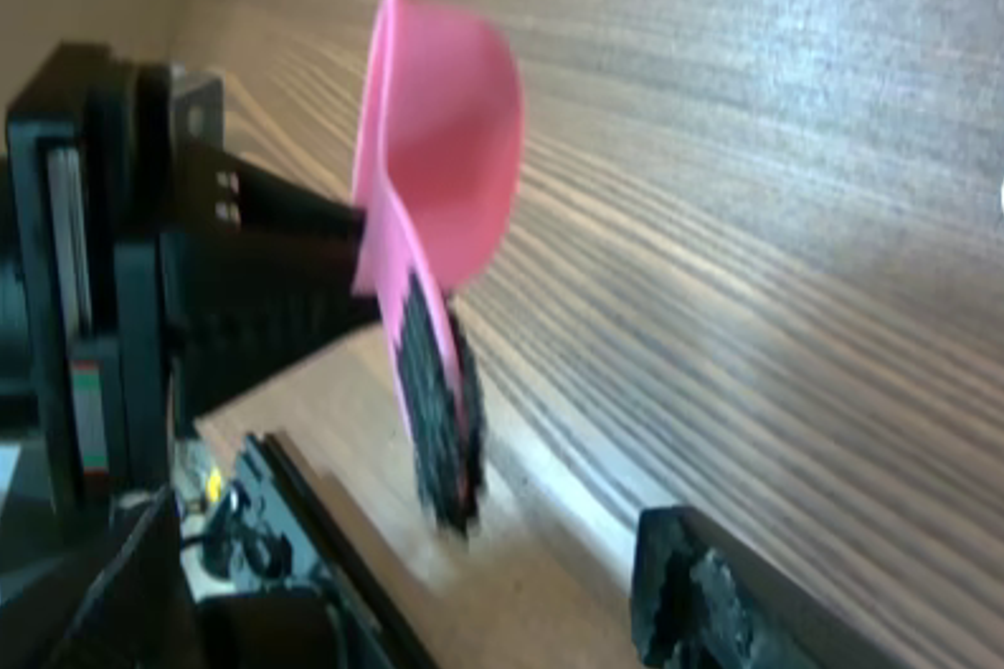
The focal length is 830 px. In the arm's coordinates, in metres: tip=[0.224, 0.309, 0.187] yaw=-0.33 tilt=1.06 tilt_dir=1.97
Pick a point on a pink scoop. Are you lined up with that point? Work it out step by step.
Pink scoop: pixel (442, 107)
Going straight down, the gripper lands at: (989, 510)
Gap right in the picture ≈ -0.042 m
Gap up in the picture ≈ 0.083 m
Picture right, in the arm's axes = (cos(yaw), sin(yaw)) = (cos(-0.33), sin(-0.33)) = (0.946, -0.324)
Picture up, in the arm's axes = (-sin(yaw), cos(yaw)) = (0.324, 0.946)
Move = gap right × picture right + gap up × picture up = -0.042 × (0.946, -0.324) + 0.083 × (0.324, 0.946) = (-0.013, 0.092) m
Target = tip + move = (0.224, 0.309) + (-0.013, 0.092) = (0.211, 0.401) m
Distance to move = √((-0.013)² + 0.092²) = 0.093 m
Lined up (within 0.02 m)? 0.093 ≥ 0.02, so no
